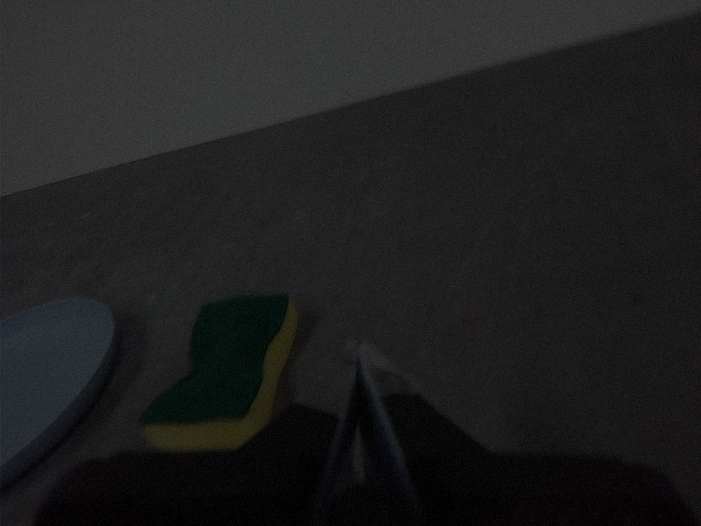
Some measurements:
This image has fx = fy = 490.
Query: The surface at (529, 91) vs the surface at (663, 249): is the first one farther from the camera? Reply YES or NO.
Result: YES
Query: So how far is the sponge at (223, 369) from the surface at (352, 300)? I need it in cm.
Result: ~10.7 centimetres
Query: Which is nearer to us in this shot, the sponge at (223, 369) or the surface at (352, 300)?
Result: The sponge at (223, 369), I think.
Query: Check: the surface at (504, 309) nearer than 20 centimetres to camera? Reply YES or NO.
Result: NO
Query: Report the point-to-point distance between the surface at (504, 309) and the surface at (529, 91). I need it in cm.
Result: Roughly 37.6 centimetres in a straight line.
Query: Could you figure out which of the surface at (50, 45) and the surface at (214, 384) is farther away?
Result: It would be the surface at (50, 45).
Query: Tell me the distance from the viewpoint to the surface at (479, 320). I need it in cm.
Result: The camera is 30.2 centimetres from the surface at (479, 320).
